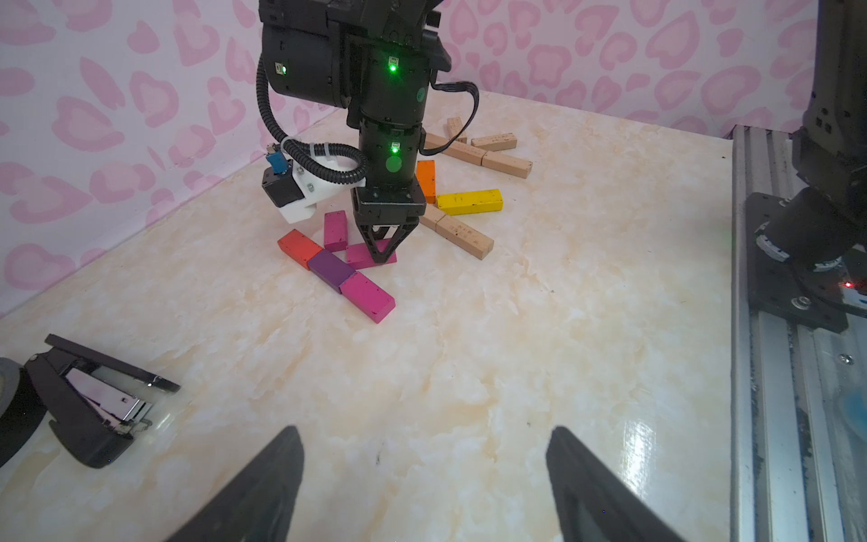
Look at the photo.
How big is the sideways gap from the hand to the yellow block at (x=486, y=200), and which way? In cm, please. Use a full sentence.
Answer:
Seen from the wrist camera, the yellow block at (x=486, y=200) is offset from the fingertips by 8.7 centimetres to the right.
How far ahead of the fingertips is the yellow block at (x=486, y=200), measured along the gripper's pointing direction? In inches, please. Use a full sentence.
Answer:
The forward offset of the yellow block at (x=486, y=200) from the gripper's fingertips along the gripper's pointing direction is 14.1 inches.
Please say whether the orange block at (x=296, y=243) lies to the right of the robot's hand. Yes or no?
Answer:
No.
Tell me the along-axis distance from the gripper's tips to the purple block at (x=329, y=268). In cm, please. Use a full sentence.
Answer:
The fingertips would draw level with the purple block at (x=329, y=268) after a forward move of 26.4 centimetres.
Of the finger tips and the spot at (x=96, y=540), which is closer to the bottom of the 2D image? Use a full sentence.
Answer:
The spot at (x=96, y=540) is closer to the bottom edge than the finger tips.
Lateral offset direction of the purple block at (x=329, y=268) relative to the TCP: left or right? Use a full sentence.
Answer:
To center on the purple block at (x=329, y=268), the arm must translate left.
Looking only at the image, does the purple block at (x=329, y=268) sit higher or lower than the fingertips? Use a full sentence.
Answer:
In the image, the purple block at (x=329, y=268) appears higher than the fingertips.
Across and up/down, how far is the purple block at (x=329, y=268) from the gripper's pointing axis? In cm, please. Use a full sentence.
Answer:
To line the gripper up with the purple block at (x=329, y=268) in its own frame, it should move 11.3 centimetres to the left and 7.6 centimetres down.
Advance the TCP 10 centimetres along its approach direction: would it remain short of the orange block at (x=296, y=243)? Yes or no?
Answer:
Yes.
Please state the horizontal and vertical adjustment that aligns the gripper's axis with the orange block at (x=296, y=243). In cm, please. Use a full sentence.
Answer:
In the gripper's frame, pointing the fingers straight at the orange block at (x=296, y=243) calls for a shift of 16.5 centimetres to the left and 6.2 centimetres down.
